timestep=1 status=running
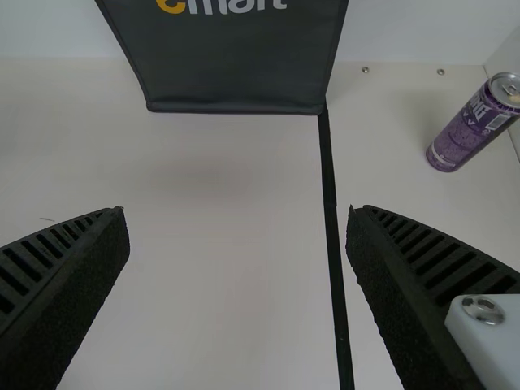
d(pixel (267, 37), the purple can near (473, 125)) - 287 millimeters
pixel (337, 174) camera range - 494 millimeters
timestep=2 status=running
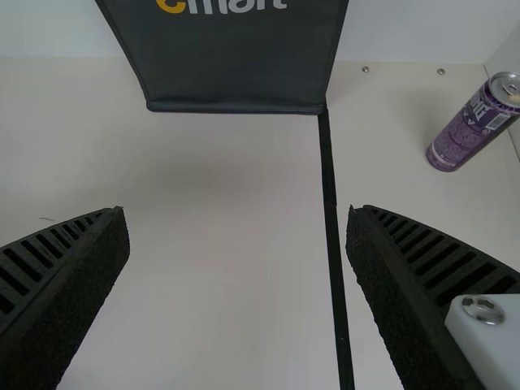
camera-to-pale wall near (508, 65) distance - 546 millimeters
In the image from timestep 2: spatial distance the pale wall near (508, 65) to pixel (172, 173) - 597 millimeters
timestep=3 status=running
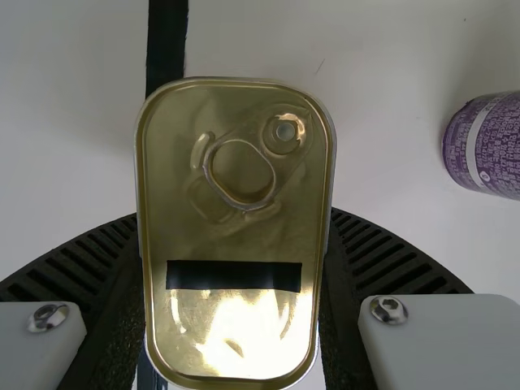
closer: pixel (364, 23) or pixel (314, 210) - Pixel (314, 210)
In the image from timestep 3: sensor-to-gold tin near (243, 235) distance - 89 millimeters
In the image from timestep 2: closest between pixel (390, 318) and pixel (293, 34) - Pixel (390, 318)
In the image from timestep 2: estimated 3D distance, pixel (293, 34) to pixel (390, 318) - 410 millimeters
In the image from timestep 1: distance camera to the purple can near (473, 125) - 402 millimeters
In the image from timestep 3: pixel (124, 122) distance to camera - 167 millimeters
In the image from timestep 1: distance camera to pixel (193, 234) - 452 millimeters
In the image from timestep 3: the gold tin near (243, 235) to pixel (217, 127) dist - 30 millimeters
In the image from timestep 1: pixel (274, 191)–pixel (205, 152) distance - 128 millimeters
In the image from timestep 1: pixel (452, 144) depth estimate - 445 millimeters
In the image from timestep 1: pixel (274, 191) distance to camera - 481 millimeters
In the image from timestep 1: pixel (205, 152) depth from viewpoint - 508 millimeters
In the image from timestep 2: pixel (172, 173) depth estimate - 492 millimeters
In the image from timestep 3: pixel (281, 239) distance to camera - 89 millimeters
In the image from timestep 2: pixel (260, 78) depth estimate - 480 millimeters
